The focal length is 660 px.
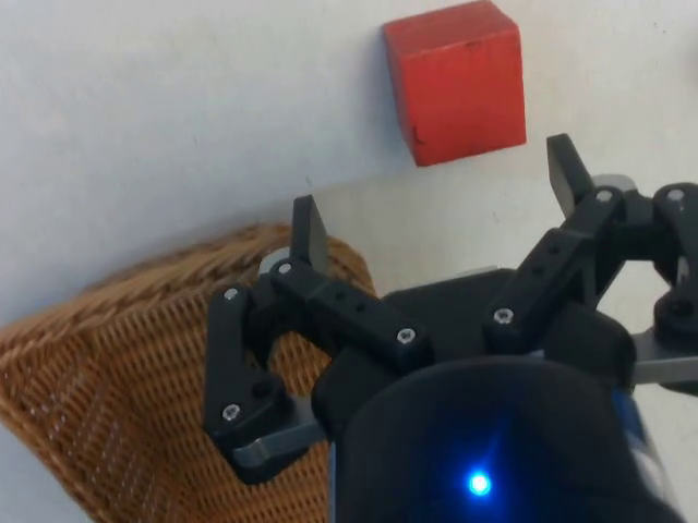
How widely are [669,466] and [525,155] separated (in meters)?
0.298

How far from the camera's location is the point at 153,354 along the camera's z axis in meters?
0.375

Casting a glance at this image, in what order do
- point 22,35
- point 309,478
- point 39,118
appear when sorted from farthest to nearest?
1. point 309,478
2. point 39,118
3. point 22,35

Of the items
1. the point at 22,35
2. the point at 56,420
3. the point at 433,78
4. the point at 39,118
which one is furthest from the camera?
the point at 56,420

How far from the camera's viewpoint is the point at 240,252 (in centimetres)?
29.1

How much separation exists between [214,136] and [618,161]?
0.210m

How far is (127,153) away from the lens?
325 millimetres

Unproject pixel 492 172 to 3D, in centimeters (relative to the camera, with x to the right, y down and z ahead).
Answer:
(7.4, -5.3, 35.0)

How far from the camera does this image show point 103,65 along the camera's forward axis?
0.988 ft

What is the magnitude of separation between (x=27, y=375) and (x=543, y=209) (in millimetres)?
280

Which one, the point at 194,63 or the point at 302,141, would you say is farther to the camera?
the point at 302,141

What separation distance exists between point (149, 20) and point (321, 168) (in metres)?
0.103

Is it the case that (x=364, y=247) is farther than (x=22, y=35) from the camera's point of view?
Yes

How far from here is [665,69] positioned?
327 millimetres

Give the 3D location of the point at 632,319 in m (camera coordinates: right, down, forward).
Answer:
(0.175, 0.029, 0.416)

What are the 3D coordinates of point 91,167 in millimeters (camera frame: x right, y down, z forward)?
(-127, -52, 327)

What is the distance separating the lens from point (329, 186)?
0.345 metres

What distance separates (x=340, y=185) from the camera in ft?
1.133

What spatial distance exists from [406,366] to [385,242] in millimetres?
234

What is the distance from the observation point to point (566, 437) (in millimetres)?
106

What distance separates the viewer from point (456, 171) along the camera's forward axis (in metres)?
0.347

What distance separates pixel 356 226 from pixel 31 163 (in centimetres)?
16.4
